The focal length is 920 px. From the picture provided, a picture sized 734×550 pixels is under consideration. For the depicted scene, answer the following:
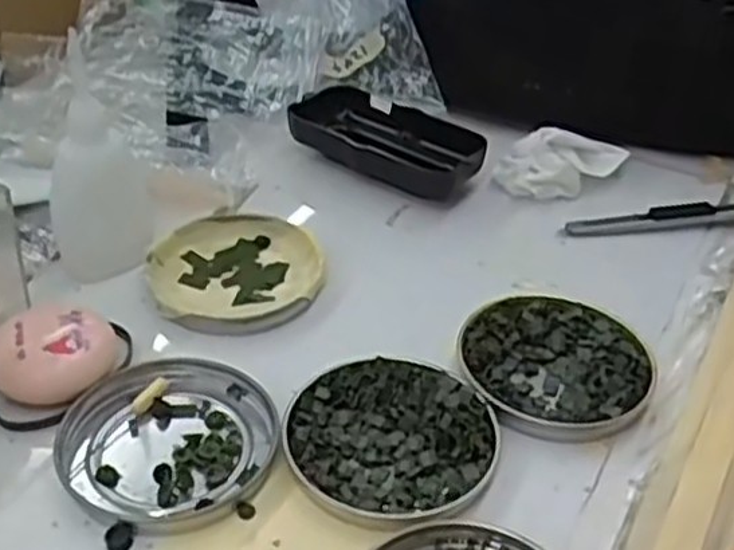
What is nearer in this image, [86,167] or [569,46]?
[86,167]

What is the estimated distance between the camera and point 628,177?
0.51m

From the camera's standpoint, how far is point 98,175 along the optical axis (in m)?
0.41

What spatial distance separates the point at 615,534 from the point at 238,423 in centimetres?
14.5

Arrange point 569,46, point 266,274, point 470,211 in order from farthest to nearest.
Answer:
point 569,46
point 470,211
point 266,274

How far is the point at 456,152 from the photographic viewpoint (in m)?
0.51

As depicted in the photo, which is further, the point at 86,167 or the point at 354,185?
the point at 354,185

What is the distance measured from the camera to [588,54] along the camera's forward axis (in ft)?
1.74

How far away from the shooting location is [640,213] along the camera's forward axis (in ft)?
1.58

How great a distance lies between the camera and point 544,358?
0.39 m

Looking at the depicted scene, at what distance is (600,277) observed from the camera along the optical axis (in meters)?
0.44

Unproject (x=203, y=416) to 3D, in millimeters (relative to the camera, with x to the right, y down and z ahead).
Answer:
(-64, 55, 358)

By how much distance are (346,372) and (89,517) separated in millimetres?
110

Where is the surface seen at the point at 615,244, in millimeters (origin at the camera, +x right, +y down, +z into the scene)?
(125, -15, 464)

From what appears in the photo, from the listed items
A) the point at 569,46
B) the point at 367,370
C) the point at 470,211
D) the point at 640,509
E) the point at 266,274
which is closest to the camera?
the point at 640,509

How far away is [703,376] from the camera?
1.260ft

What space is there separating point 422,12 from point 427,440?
312mm

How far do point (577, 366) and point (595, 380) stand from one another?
0.039 feet

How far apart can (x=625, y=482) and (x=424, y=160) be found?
234 mm

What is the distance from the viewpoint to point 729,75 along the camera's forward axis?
52.1 cm

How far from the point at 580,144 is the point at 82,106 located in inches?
10.32

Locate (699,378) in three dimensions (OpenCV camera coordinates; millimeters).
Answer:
(138, 43, 384)

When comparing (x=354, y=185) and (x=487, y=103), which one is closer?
(x=354, y=185)
